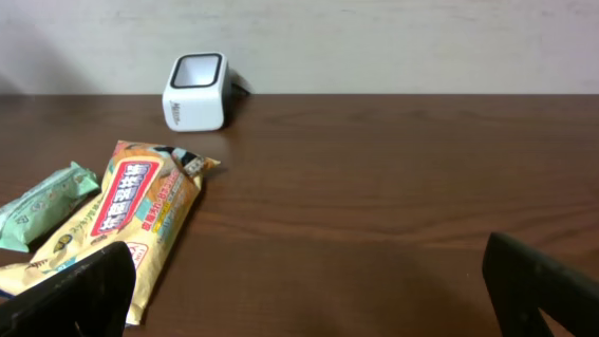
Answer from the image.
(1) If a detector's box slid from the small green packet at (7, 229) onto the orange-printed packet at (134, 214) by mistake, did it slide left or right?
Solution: Right.
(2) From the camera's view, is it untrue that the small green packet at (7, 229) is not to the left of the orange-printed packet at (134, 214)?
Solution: Yes.
